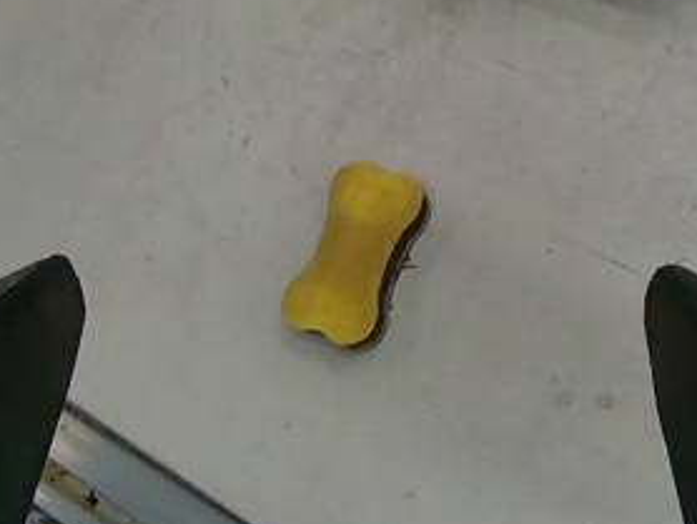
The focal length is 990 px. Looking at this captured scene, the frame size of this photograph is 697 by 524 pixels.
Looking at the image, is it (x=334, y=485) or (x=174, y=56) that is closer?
(x=334, y=485)

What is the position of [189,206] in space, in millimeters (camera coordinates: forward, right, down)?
(439, -70, -25)

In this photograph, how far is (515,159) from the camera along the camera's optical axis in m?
0.399

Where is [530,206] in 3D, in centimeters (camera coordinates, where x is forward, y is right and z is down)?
(39.2, 7.3, -2.2)

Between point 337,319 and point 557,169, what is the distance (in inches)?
4.22

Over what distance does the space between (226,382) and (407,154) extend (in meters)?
0.121

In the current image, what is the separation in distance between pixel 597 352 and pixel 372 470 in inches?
3.84

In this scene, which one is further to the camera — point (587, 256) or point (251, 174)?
point (251, 174)

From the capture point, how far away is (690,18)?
39.1 cm

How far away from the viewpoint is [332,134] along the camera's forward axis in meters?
0.427

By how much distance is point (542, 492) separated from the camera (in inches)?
14.37

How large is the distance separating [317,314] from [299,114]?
9.8 cm

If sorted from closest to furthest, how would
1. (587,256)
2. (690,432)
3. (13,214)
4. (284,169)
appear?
(690,432) → (587,256) → (284,169) → (13,214)

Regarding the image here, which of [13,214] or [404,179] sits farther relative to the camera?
[13,214]

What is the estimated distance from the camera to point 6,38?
493 mm

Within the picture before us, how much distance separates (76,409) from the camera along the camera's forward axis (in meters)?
0.432

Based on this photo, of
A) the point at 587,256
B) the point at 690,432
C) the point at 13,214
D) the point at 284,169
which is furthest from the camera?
the point at 13,214

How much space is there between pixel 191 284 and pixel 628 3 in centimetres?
22.1

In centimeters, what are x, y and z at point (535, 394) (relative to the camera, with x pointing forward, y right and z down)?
(37.4, 7.1, 5.0)

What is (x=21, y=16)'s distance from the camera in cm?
49.5

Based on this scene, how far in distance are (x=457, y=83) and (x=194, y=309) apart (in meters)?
0.148

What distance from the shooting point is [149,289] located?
0.434 metres

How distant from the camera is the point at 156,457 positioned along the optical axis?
0.414 meters
